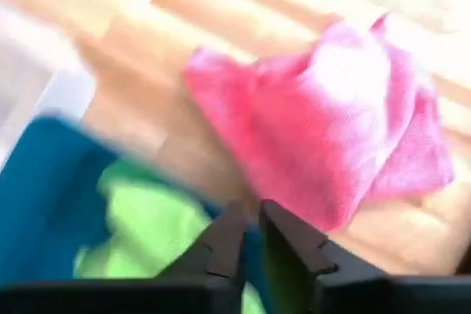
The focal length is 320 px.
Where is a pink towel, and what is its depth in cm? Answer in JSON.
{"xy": [322, 115], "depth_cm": 22.2}
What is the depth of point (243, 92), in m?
0.26
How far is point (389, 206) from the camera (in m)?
0.26
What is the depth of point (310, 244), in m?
0.07
